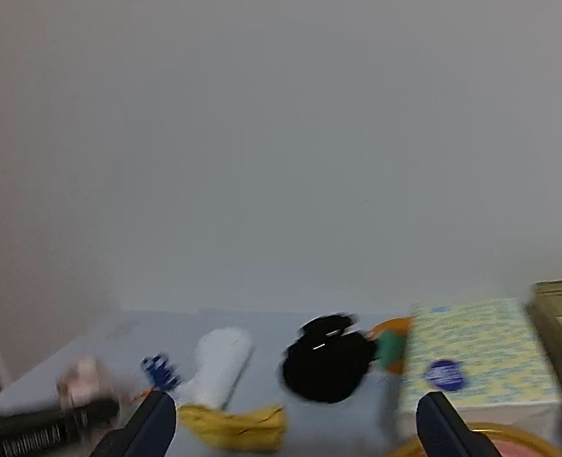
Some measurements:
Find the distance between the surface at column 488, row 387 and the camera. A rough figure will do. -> 121 millimetres
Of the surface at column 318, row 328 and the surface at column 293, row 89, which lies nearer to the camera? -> The surface at column 318, row 328
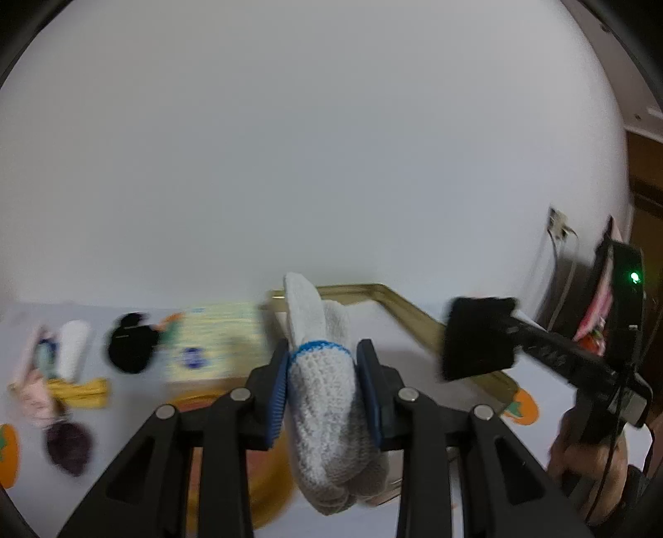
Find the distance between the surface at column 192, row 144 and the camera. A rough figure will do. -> 257 millimetres
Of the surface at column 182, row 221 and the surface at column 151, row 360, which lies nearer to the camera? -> The surface at column 151, row 360
